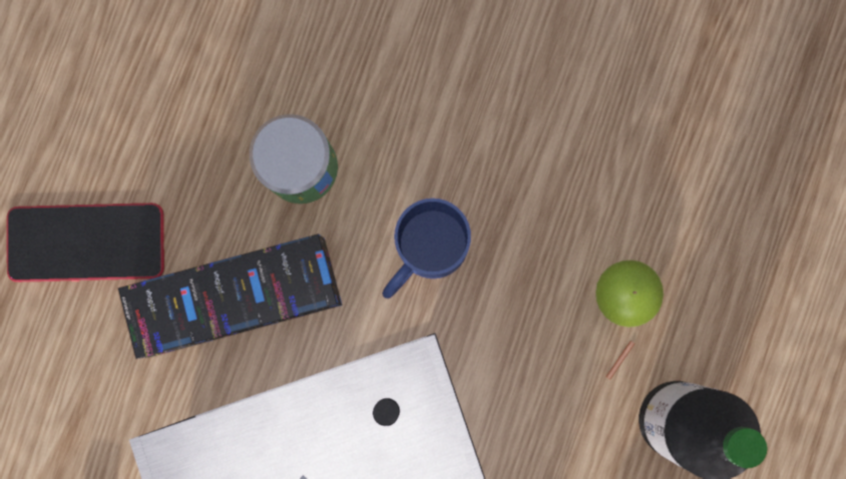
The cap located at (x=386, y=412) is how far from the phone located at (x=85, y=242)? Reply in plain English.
The phone located at (x=85, y=242) and the cap located at (x=386, y=412) sit about 0.43 metres from each other.
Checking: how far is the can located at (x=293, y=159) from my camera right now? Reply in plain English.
Relative to the camera, the can located at (x=293, y=159) sits at a depth of 1.21 metres.
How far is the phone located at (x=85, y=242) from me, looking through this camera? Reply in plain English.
The camera sees the phone located at (x=85, y=242) at a depth of 1.31 metres.
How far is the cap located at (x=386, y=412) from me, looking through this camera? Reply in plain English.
The cap located at (x=386, y=412) is at a depth of 1.04 metres.
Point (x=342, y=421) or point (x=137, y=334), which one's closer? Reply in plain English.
For point (x=137, y=334) versus point (x=342, y=421), closer to the camera is point (x=342, y=421).
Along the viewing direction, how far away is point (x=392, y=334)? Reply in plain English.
The depth of point (x=392, y=334) is 1.31 metres.
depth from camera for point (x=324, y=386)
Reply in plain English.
Looking through the camera, point (x=324, y=386) is about 1.06 metres away.
